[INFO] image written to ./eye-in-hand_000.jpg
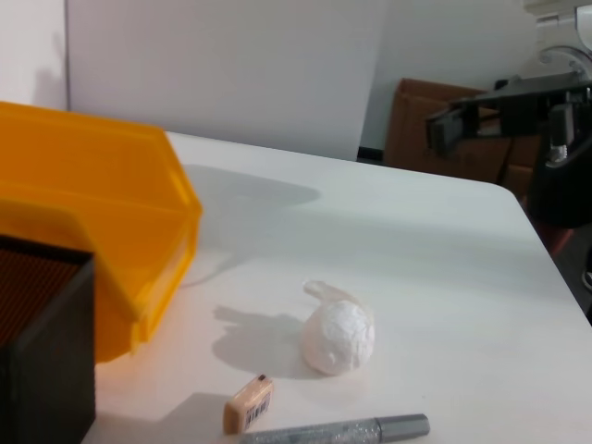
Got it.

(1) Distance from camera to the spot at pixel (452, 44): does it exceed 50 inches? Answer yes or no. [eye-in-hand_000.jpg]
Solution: Yes
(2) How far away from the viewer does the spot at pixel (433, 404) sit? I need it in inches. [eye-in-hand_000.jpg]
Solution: Looks like 14.5 inches.
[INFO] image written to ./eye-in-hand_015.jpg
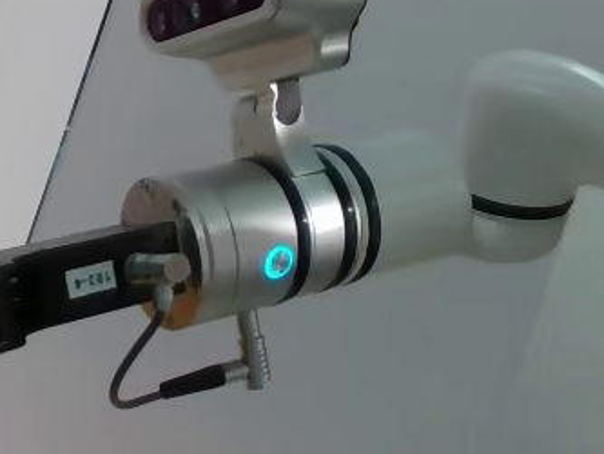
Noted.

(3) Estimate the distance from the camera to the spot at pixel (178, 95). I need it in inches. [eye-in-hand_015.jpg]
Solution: I'd say 35.5 inches.
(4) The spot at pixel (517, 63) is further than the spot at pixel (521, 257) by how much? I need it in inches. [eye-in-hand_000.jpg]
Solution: The spot at pixel (517, 63) is farther by 81.9 inches.
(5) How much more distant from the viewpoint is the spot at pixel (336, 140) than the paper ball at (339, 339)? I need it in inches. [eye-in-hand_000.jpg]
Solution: By about 16.2 inches.
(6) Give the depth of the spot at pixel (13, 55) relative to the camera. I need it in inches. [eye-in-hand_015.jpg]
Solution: It's roughly 31.1 inches from the lens.
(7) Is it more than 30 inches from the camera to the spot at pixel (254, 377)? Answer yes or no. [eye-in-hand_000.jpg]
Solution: No
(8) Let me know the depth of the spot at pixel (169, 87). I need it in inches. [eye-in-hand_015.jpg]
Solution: 35.6 inches.
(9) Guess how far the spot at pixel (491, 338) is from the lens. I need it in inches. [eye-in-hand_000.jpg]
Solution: I'd say 17.3 inches.
